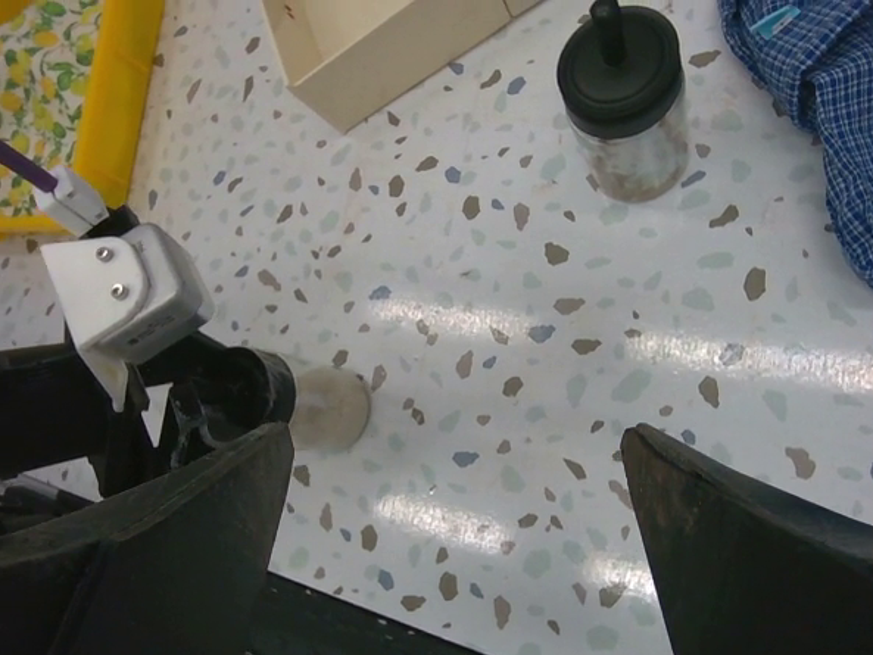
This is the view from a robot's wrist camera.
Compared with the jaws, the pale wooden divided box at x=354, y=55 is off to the left.
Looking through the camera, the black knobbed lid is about 289 millimeters away.
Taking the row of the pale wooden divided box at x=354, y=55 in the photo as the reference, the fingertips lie below it.
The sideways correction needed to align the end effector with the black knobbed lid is 82 millimeters right.
